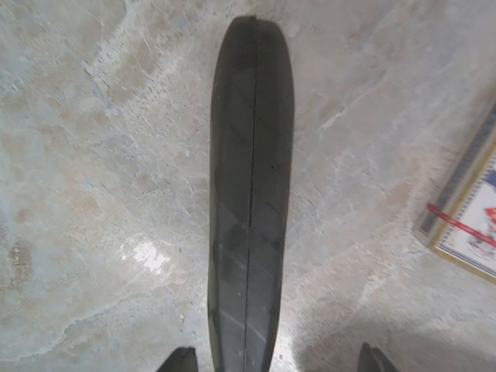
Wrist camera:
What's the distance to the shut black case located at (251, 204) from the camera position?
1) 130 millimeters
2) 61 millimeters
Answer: 1
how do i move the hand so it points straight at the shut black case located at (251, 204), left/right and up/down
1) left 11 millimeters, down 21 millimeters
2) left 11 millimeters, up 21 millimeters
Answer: 2
